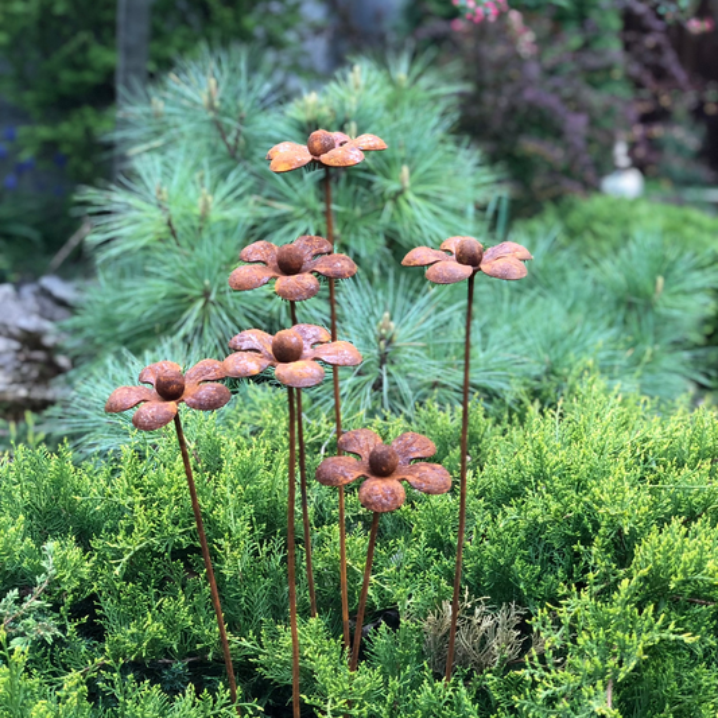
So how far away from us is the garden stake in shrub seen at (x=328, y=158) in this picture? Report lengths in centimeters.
~94.0 centimeters

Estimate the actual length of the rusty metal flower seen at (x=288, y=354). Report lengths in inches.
~4.1 inches

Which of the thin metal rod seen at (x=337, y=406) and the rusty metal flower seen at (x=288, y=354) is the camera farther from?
the thin metal rod

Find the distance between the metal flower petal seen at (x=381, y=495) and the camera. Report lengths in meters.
~0.868 meters

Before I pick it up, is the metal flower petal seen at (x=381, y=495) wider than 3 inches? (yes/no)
no

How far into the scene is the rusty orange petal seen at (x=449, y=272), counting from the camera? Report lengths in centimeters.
~89.5 centimeters

